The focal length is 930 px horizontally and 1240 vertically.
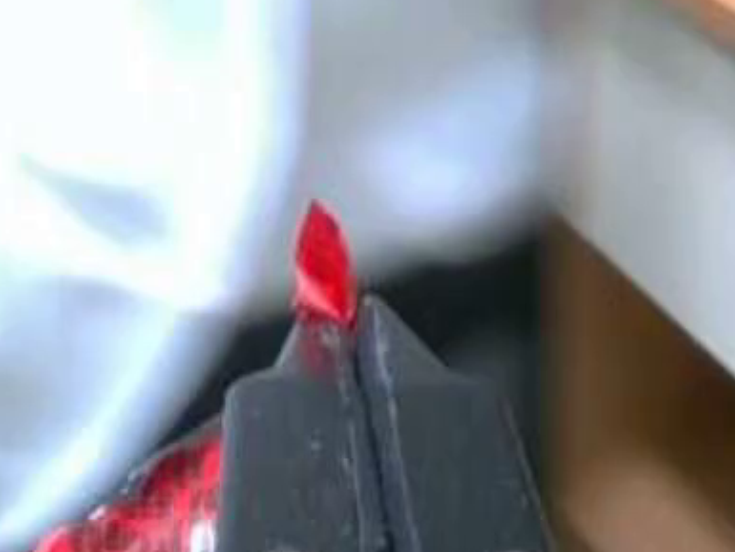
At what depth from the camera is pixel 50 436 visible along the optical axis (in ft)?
1.125

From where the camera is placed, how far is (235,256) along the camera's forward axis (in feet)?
1.119

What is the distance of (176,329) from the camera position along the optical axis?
34.6 cm

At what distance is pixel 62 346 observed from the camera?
329 millimetres

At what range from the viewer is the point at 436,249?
53.4 cm

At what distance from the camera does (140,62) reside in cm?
30.0

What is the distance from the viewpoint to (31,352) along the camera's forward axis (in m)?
0.324

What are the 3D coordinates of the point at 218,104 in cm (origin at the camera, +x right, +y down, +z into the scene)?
(-5.0, -4.3, 31.4)

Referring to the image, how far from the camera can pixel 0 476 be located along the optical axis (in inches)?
13.48

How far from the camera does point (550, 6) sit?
1.726 ft
